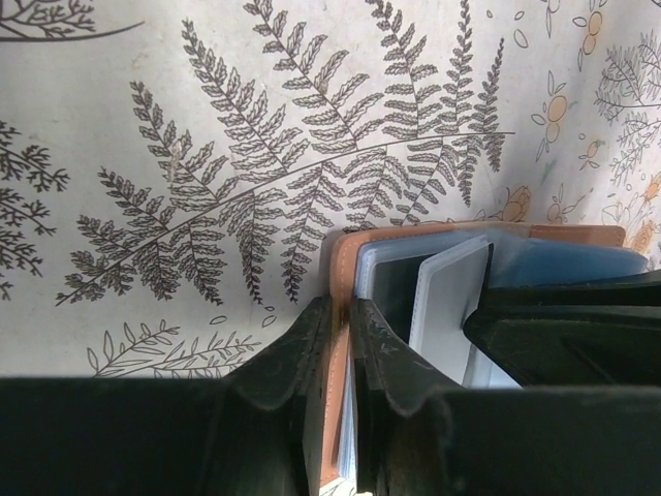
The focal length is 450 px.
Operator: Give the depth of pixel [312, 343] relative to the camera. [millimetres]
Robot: 101
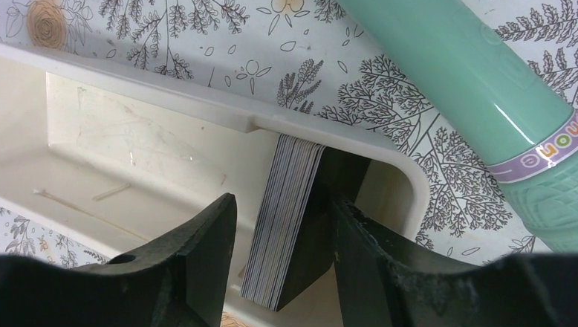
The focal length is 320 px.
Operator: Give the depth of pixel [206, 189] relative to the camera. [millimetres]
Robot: 208
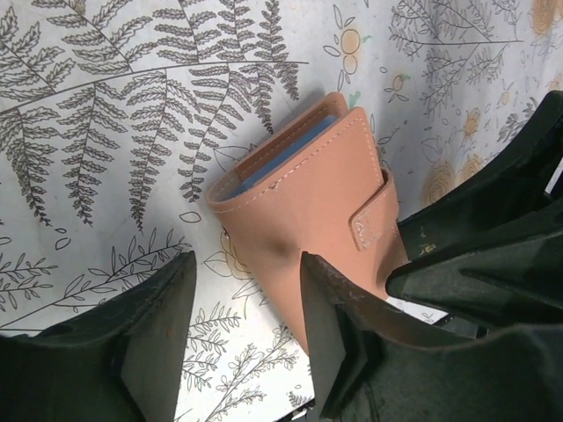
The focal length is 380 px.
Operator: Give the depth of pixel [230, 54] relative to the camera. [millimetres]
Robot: 141
